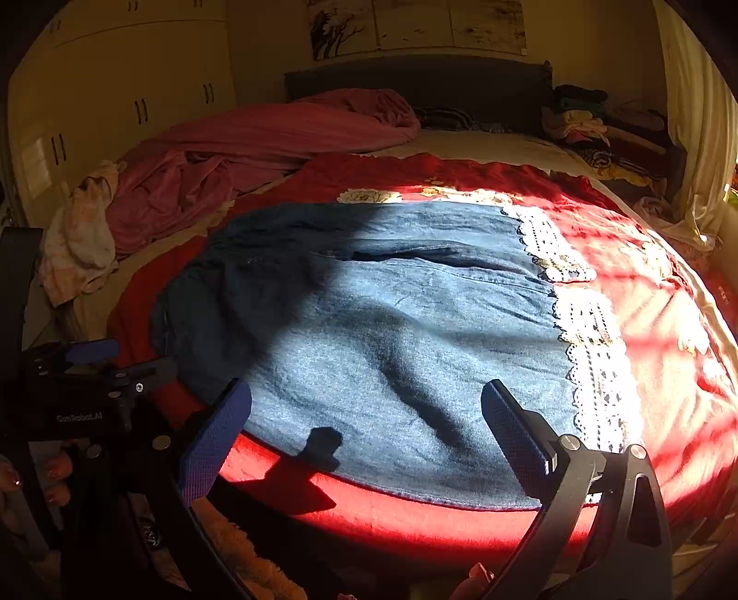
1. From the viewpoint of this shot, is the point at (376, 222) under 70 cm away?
yes
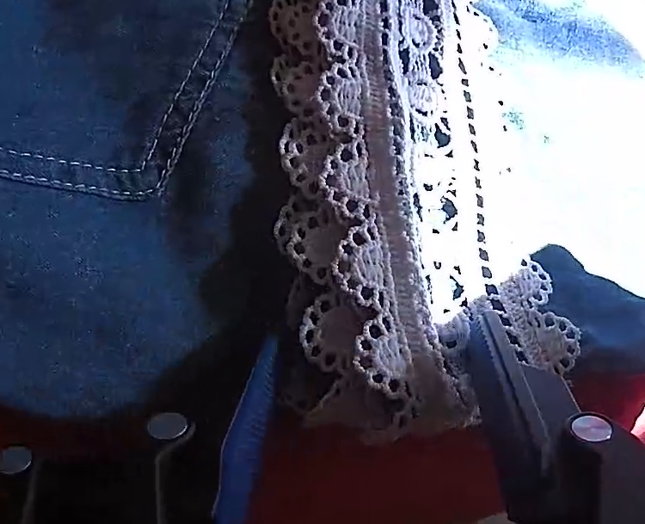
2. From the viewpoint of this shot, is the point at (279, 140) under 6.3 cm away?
no
